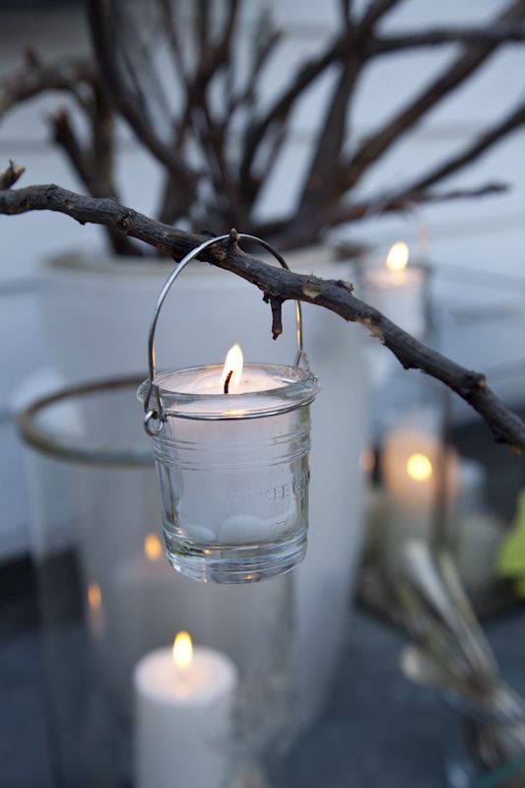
What's the depth of the hanging glass jar lantern near column 232, row 458 in this frame? Give it in meters. Answer in JSON.
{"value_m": 0.511}

What's the depth of the bare tree branch near column 363, row 210 in this frame? Give it in meters. Answer in JSON.
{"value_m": 0.999}

What's the depth of the white candle wax near column 235, row 457 in this frame? Give it in meters. Answer in JSON.
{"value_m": 0.511}

